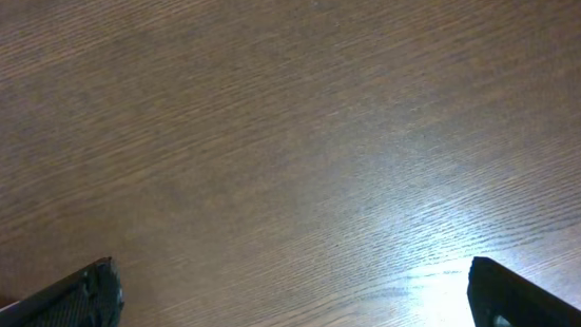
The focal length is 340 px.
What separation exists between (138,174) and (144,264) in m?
0.073

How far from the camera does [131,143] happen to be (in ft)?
0.824

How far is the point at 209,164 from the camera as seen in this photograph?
26.0 centimetres

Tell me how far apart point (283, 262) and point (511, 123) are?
0.217 metres

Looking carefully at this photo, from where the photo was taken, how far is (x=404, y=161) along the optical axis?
274 mm

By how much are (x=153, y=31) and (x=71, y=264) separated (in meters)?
0.189

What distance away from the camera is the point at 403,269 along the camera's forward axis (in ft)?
0.960

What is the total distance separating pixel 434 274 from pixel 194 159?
0.223 meters

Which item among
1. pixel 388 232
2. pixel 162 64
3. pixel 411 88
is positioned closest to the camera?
pixel 162 64

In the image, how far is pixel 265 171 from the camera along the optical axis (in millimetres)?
265

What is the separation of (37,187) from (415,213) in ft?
0.967

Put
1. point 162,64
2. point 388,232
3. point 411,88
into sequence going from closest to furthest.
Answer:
1. point 162,64
2. point 411,88
3. point 388,232

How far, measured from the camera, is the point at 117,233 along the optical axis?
26.3 cm

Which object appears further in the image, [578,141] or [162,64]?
[578,141]

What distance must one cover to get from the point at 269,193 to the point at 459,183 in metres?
0.156

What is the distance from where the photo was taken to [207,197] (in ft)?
0.867

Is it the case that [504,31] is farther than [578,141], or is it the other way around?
[578,141]

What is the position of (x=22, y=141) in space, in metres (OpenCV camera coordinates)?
(-0.195, -0.016, 0.244)

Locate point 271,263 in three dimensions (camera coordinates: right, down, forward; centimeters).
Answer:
(-1.6, 8.1, 28.0)

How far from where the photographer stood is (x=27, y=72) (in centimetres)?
23.5

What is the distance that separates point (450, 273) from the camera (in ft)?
0.978

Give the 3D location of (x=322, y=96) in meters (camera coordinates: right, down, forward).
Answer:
(0.024, -0.051, 0.258)
